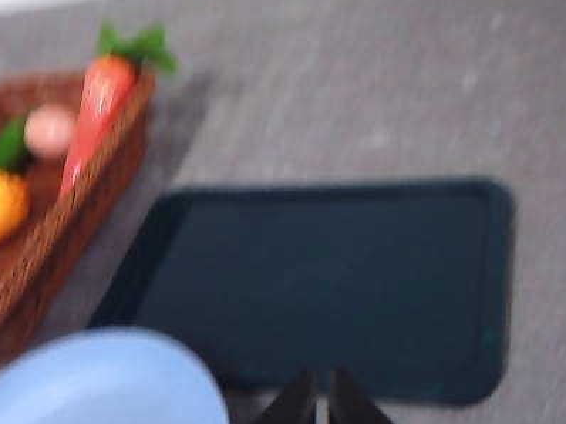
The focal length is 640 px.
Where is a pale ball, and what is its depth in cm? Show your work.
Location: (47, 128)
Endpoints: (42, 159), (54, 104)
Span in pixels = √((54 − 42)² + (159 − 104)²) = 56 px
Actual span ≈ 4.8 cm
Distance = focal length × actual span / span in pixels = 640 × 4.8 / 56 = 54.9 cm
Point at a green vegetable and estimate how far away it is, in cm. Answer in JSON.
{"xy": [4, 147], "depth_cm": 56.2}
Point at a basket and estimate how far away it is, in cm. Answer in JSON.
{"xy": [7, 308], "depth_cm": 39.1}
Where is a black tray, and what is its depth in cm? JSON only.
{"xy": [320, 286], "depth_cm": 40.2}
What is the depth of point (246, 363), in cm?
38.0
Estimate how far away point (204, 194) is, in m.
0.496
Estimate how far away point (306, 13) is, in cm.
65.3
